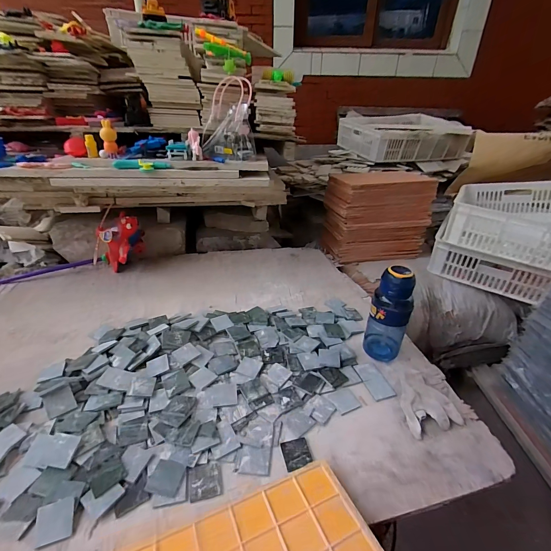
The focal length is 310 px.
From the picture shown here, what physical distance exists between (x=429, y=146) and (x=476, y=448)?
137.9cm

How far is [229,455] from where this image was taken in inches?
21.16

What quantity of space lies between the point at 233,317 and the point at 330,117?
2050 millimetres

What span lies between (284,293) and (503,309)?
86.6 cm

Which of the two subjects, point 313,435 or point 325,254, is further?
point 325,254

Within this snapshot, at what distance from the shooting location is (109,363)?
705 mm

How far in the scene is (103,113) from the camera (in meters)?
0.95

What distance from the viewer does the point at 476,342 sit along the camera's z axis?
1.18 meters

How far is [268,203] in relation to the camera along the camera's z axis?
47.52 inches

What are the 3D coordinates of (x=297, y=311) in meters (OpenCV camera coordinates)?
(0.065, 0.106, 0.901)

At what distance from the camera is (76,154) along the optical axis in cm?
90.2

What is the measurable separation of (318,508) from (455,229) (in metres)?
0.93

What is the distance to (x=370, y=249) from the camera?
1.22 metres

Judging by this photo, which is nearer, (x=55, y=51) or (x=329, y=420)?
(x=329, y=420)

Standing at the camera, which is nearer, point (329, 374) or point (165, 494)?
point (165, 494)

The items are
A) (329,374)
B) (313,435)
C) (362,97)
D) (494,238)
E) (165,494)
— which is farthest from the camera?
(362,97)

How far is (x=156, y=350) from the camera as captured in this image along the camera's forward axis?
73.4cm

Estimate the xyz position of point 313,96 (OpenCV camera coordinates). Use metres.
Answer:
(0.279, -1.311, 2.243)

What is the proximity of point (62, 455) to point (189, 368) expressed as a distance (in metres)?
0.26

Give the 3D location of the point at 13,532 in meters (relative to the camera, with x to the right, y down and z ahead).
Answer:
(-0.388, 0.381, 0.453)

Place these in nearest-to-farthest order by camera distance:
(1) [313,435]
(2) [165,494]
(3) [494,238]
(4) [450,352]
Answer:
(2) [165,494]
(1) [313,435]
(3) [494,238]
(4) [450,352]

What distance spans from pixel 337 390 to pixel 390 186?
75.3 cm

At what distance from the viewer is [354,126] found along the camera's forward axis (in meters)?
1.51
